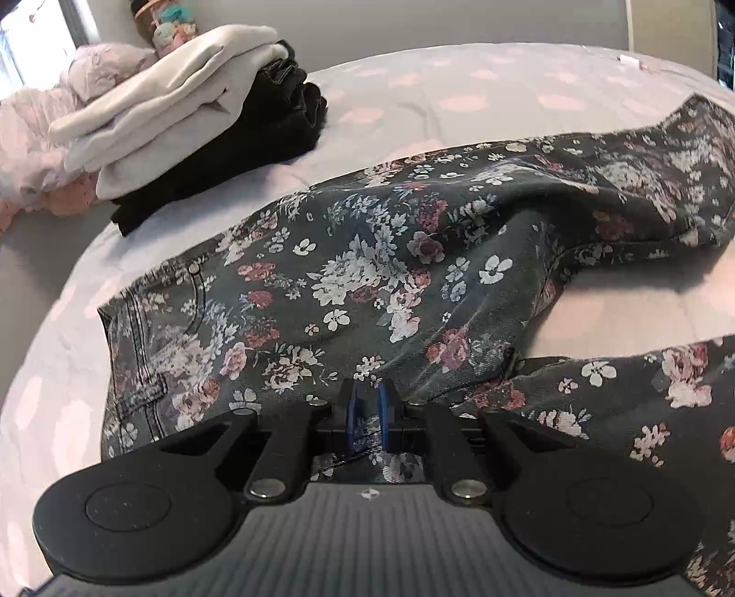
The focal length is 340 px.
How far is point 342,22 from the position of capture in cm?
128.6

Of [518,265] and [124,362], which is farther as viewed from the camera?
[124,362]

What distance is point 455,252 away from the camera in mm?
179

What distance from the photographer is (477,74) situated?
0.49m

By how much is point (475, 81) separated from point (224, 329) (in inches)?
20.93

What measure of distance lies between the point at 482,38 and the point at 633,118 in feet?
4.82

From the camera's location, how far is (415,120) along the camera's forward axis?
0.38 metres

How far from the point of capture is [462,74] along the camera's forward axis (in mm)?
503

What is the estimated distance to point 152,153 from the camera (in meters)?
0.32

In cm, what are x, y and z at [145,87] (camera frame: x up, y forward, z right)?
(22.9, 24.4, -23.5)

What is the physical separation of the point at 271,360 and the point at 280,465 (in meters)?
0.11

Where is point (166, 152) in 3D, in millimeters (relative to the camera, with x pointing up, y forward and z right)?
(180, 321, -241)

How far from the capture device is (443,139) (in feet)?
1.07

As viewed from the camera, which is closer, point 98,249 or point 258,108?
point 258,108

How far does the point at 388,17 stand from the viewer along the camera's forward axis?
1.25 meters

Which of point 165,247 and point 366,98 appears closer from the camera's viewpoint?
point 165,247

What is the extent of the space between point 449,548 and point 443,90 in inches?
22.05
